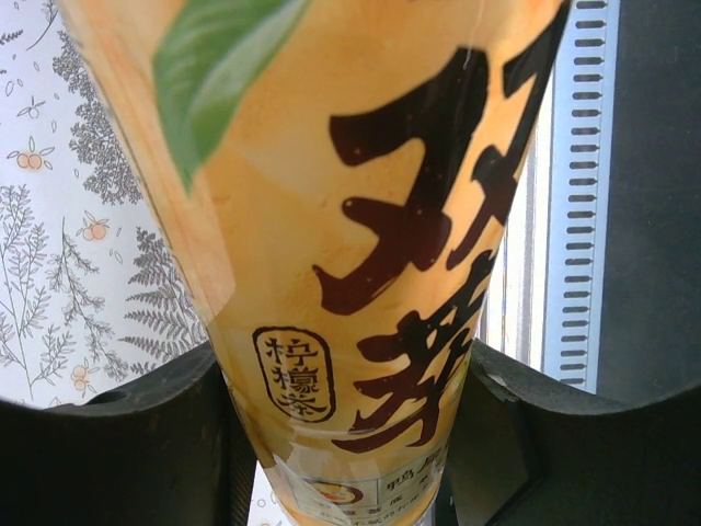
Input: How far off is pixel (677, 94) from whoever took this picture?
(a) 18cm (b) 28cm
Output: (b) 28cm
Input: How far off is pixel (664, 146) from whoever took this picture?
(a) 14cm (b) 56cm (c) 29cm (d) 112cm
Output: (c) 29cm
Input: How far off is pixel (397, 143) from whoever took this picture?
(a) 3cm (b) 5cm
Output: (b) 5cm
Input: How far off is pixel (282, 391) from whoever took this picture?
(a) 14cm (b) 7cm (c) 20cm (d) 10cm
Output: (b) 7cm
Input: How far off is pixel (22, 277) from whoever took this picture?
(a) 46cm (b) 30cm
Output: (b) 30cm
